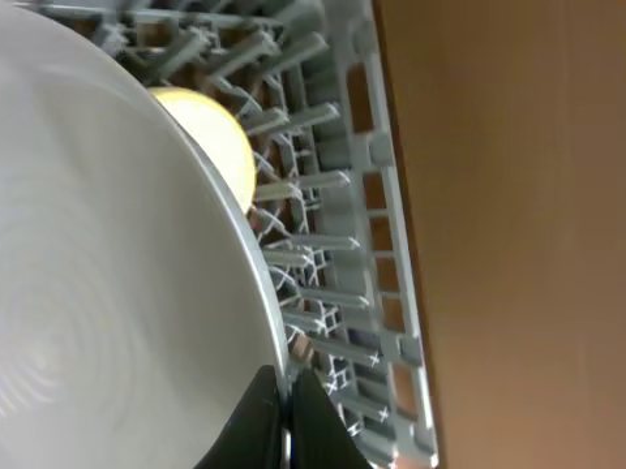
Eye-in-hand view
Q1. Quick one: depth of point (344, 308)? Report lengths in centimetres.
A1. Its depth is about 43.2 cm.

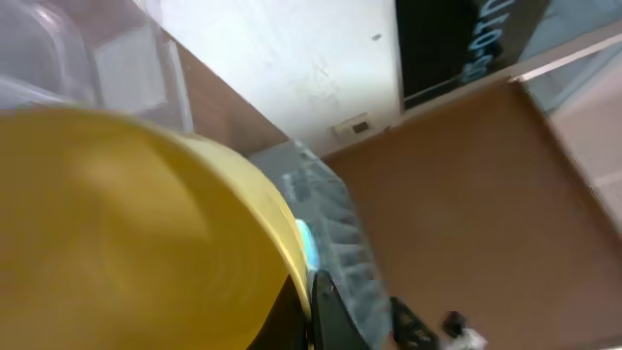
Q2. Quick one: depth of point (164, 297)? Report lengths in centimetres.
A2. Its depth is about 13.8 cm.

